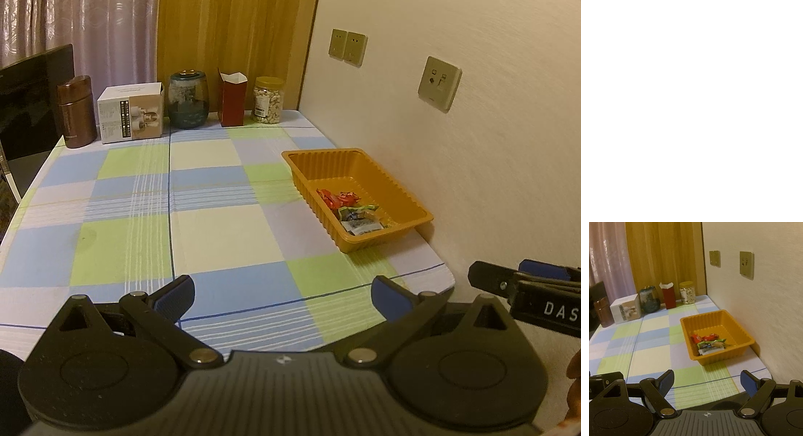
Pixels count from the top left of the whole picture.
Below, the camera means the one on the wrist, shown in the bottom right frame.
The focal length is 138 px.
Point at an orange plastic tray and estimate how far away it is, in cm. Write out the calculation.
Location: (737, 330)
Edge pixels: (685, 343), (745, 330)
Size in the image = sqrt((745 - 685)^2 + (343 - 330)^2) = 61 px
Actual size ≈ 21.1 cm
Depth = focal length * actual size / size in the image = 138 * 21.1 / 61 = 47.7 cm
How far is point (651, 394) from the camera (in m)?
0.071
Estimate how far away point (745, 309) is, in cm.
47.8
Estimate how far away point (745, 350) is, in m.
0.480
